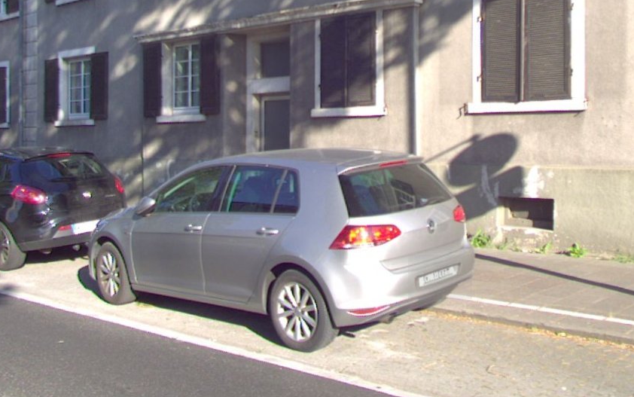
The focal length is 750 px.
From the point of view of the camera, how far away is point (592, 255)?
30.5 ft

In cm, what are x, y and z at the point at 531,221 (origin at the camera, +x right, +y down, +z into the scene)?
(275, 28, 963)

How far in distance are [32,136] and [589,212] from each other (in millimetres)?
14137

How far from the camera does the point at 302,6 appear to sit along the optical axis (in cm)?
1247

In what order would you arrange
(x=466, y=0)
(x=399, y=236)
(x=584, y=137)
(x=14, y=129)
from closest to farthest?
(x=399, y=236), (x=584, y=137), (x=466, y=0), (x=14, y=129)

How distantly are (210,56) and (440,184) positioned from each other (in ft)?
28.2

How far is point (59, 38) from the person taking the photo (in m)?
17.7

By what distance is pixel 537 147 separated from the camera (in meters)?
9.80

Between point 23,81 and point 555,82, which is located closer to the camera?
point 555,82

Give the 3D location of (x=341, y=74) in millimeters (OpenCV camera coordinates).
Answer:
(383, -1895, 11736)

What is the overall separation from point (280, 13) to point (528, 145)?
192 inches

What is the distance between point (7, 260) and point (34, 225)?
61cm

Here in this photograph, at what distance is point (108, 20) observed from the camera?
16325 millimetres

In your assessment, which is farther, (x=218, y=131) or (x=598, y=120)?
(x=218, y=131)

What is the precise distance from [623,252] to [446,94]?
10.6ft

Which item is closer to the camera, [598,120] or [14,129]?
[598,120]

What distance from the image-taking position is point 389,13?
11.1 meters

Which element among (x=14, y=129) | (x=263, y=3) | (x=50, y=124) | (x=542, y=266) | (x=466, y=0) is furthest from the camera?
(x=14, y=129)

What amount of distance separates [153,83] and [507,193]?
8057 mm

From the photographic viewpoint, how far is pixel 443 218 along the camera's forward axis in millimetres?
5819

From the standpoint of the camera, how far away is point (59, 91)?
17786mm

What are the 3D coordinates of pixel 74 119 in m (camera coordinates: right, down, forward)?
(-5.71, -1.82, 17.70)

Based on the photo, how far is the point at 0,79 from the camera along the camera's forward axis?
1998 centimetres
